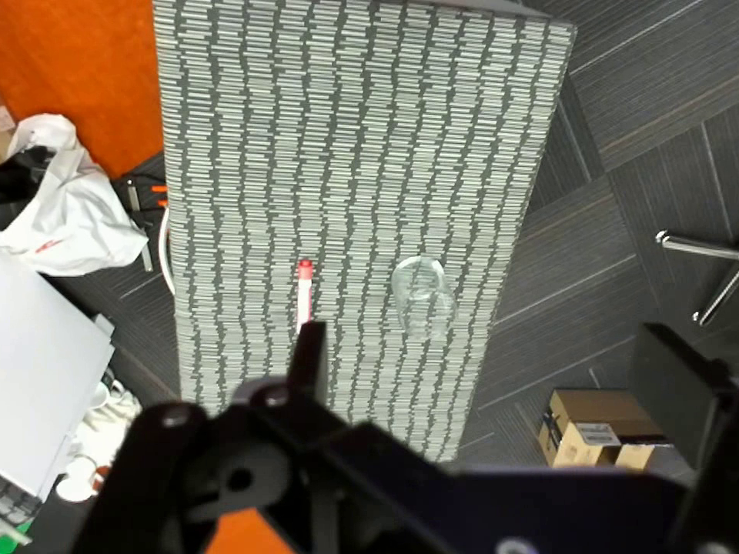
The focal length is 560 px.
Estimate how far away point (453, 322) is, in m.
0.883
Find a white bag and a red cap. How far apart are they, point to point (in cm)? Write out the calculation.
White bag: at (71, 235), depth ≈ 116.7 cm
Red cap: at (303, 262), depth ≈ 77.2 cm
Difference across the image ≈ 53.1 cm
Depth difference = 116.7 − 77.2 = 39.5 cm
Straight-line distance = √(difference across the image² + depth difference²) = √(53.1² + 39.5²) = 66.2 cm
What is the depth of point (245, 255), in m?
0.772
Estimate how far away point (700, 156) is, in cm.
142.3
